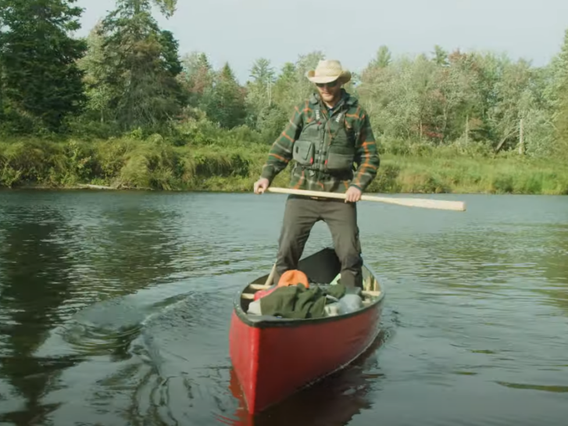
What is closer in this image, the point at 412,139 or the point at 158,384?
the point at 158,384

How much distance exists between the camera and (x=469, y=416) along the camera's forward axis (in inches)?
194

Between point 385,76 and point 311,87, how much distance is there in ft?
23.8

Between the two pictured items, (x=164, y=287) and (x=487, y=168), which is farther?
(x=487, y=168)

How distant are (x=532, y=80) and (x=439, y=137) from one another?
47.5 ft

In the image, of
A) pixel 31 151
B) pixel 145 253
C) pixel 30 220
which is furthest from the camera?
pixel 31 151

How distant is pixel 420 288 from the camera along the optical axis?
9989 millimetres

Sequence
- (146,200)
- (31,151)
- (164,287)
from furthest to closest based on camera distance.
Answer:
(31,151)
(146,200)
(164,287)

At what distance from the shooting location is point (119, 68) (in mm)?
46958

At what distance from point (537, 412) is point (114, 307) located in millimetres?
4535

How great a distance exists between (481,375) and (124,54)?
143 ft

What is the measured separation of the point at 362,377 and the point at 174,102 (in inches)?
1710

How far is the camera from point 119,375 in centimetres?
549

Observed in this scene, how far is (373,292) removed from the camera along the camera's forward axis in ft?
21.9

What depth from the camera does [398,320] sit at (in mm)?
7830

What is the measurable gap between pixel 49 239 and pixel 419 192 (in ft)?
97.5

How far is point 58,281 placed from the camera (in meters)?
9.49

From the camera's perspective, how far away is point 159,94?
47.3 meters

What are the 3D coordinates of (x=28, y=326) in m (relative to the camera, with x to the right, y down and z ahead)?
(-2.39, 1.06, 6.88)

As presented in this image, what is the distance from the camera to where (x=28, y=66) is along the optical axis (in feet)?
131

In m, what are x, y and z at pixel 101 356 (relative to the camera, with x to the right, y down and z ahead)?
(-1.48, 1.16, 5.99)

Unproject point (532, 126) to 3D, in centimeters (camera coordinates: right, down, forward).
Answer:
(2082, -728, 6368)
